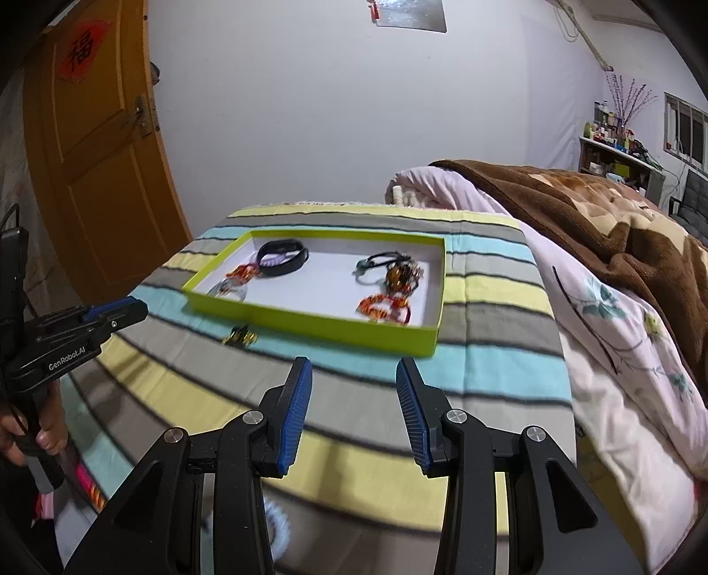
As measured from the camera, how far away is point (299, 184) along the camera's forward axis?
129.8 cm

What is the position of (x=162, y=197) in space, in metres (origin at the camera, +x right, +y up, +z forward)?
(-0.771, 0.404, 0.854)

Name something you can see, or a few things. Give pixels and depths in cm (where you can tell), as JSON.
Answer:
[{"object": "brown blanket", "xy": [598, 221]}, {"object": "orange door", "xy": [98, 155]}, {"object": "tray", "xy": [310, 325], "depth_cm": 23.1}]

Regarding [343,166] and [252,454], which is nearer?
[252,454]

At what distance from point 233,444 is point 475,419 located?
0.239 feet

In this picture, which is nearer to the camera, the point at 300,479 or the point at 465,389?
the point at 300,479

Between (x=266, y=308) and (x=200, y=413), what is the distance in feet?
0.36

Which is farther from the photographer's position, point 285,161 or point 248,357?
point 285,161

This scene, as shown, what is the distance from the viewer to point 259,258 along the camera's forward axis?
332 millimetres

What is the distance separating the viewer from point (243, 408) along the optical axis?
19.0 cm

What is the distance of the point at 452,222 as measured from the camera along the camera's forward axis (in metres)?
0.40

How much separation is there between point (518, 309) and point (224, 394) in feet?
0.93

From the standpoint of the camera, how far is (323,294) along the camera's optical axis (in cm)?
29.0

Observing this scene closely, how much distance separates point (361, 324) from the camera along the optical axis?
210 mm

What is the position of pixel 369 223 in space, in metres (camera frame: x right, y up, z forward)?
(0.028, 0.115, 0.418)

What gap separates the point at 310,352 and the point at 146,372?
0.608 feet

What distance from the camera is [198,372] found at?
221 mm

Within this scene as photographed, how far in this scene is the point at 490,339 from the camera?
0.21 metres
